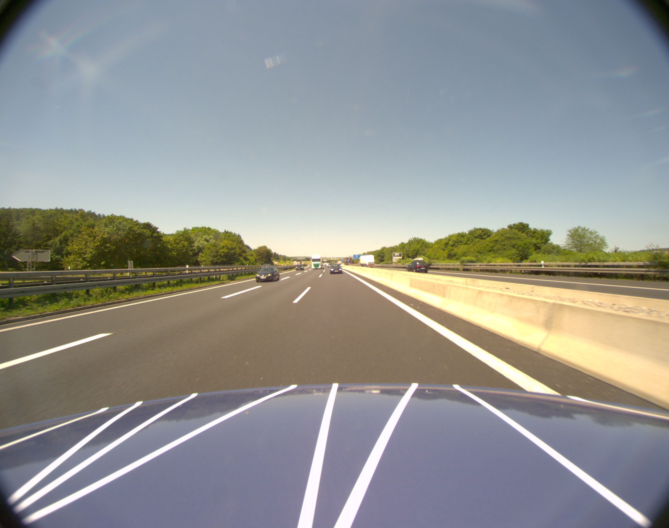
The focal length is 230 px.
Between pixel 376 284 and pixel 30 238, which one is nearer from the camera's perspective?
pixel 376 284

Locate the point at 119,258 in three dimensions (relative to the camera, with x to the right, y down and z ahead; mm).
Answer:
(-34881, -1254, 37841)

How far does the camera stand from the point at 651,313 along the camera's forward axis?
4319 mm

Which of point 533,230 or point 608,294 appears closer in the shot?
point 608,294

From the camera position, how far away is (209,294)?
14640mm

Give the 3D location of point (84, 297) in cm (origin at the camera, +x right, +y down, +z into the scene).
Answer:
(-1183, 145, 1103)

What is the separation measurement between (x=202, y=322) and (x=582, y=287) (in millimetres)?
18750

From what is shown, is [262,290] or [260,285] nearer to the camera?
[262,290]

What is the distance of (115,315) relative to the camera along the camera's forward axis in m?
8.92

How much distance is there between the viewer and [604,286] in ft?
42.4

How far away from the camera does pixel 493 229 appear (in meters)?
75.9

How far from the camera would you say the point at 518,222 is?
67.0 metres

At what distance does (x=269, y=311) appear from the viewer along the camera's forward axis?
8502 mm

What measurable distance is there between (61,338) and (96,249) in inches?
1646

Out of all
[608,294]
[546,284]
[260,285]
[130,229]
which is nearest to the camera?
[608,294]

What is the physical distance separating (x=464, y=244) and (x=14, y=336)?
90657mm

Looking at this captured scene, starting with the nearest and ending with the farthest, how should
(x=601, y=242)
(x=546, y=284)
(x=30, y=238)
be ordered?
(x=546, y=284) → (x=601, y=242) → (x=30, y=238)

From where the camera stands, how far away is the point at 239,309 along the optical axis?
9017mm

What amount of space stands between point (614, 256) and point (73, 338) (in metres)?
28.0

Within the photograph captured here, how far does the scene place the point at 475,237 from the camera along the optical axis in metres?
76.1

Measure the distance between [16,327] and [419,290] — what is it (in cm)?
1387

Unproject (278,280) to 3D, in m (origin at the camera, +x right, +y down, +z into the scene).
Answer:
(-5.98, 1.41, 24.69)

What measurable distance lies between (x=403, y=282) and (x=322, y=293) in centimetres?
444
